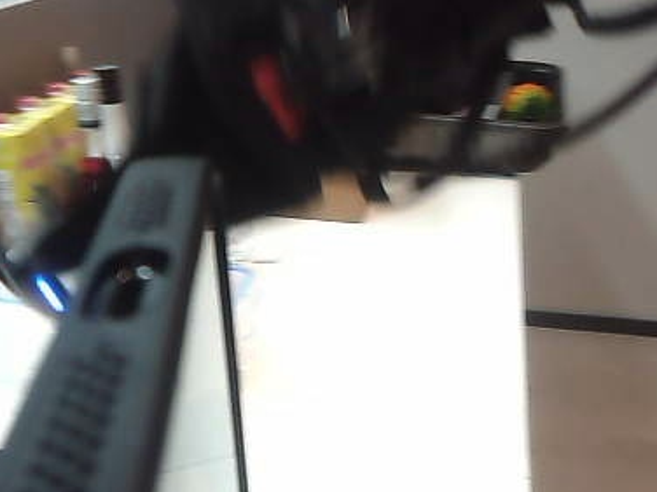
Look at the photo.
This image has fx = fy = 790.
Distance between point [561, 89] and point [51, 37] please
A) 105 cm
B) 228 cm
A)
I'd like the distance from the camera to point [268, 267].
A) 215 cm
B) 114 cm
B)
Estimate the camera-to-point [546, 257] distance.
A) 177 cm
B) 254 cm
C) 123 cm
B)
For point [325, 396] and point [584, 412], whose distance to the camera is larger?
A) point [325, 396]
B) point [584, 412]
B)
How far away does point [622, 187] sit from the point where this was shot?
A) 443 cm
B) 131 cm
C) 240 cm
C)
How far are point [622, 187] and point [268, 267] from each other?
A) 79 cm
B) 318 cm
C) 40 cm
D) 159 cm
D)
